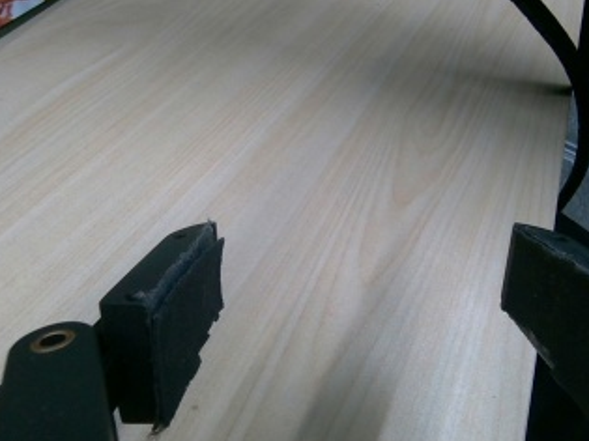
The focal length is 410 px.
pixel (43, 292) to the pale wood-grain table located at (324, 139) dist: 5.0 inches
sensor-to-pale wood-grain table located at (324, 139) distance: 7.6 inches
farther from lens, pixel (27, 217) or pixel (354, 152): pixel (354, 152)
measured distance pixel (561, 249) to pixel (354, 152): 4.8 inches
pixel (43, 292) to pixel (561, 249) depth separation: 2.4 inches
